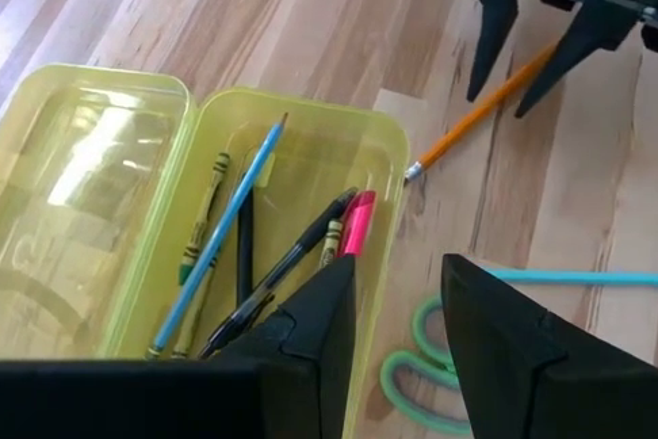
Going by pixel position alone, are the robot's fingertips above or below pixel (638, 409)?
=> Above
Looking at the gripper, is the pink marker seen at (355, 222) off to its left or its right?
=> Left
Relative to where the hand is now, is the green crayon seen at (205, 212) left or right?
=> Left
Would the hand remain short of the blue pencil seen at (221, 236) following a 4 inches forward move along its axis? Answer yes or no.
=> Yes
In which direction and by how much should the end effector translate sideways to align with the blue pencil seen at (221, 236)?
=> Left: 4.0 inches
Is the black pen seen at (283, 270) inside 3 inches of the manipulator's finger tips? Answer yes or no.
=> No
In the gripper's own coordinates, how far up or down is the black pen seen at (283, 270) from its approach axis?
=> Down: 3.1 inches
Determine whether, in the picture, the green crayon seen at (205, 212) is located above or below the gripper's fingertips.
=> Above
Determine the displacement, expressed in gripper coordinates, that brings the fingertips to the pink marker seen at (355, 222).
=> Left: 0.7 inches / down: 2.1 inches / forward: 6.5 inches
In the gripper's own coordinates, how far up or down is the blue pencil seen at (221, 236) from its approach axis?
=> Down: 2.4 inches
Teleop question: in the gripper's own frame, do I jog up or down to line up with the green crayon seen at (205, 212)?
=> Down
